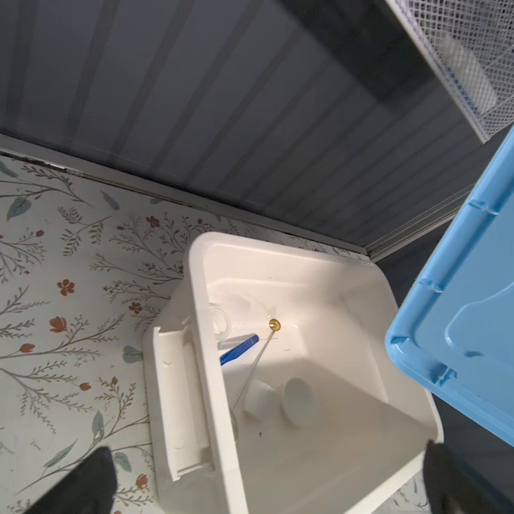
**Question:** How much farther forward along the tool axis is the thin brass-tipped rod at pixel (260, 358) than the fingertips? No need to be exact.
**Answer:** Estimated 0.32 m.

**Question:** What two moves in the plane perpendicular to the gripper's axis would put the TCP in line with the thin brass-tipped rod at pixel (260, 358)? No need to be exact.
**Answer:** It's 0.01 m to the left and 0.22 m down.

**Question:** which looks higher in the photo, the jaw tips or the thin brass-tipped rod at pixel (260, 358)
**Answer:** The thin brass-tipped rod at pixel (260, 358) is higher in the photo.

